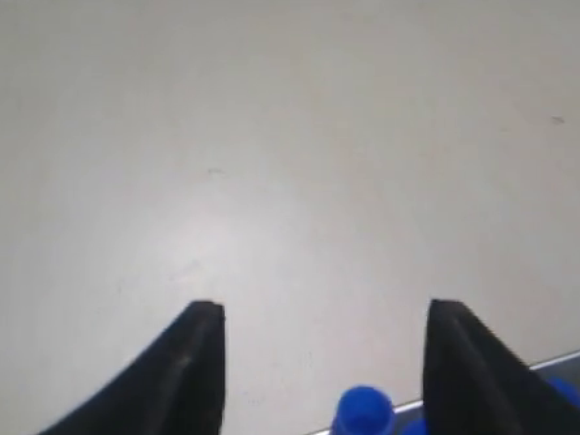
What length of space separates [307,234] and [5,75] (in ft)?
0.764

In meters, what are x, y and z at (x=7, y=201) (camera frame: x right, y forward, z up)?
(-0.143, 0.340, 0.009)

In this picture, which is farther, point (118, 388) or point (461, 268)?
point (461, 268)

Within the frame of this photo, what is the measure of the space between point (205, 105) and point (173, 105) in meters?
0.019

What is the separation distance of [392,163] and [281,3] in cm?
19.2

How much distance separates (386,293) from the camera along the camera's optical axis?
0.967 feet

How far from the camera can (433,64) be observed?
1.374ft

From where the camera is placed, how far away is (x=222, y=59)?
427 millimetres

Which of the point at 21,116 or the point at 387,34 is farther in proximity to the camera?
the point at 387,34

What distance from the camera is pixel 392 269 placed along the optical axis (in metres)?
0.304

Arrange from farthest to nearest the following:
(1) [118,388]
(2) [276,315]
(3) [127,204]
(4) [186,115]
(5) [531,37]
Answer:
(5) [531,37], (4) [186,115], (3) [127,204], (2) [276,315], (1) [118,388]

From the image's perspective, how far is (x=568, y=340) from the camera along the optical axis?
276mm

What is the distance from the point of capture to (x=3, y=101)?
398 millimetres

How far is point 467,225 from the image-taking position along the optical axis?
321mm

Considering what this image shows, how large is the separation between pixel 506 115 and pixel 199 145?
0.184 m

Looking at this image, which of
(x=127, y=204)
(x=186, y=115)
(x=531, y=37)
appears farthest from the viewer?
(x=531, y=37)

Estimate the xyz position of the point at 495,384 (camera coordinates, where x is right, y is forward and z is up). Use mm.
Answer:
(28, 87, -22)

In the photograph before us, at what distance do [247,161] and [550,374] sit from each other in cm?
21.9

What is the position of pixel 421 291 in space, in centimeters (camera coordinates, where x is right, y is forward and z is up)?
(6.0, 29.5, -3.4)

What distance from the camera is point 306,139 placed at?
37.0cm

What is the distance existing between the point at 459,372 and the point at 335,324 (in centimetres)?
18.9

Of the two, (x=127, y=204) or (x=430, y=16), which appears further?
(x=430, y=16)

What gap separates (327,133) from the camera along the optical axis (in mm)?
372
